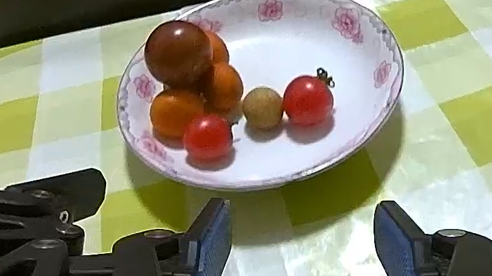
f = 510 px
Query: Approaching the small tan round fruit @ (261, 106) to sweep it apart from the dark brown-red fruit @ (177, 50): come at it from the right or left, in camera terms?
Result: Left
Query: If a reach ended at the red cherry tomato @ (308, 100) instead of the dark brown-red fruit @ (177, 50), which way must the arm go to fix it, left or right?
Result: Left
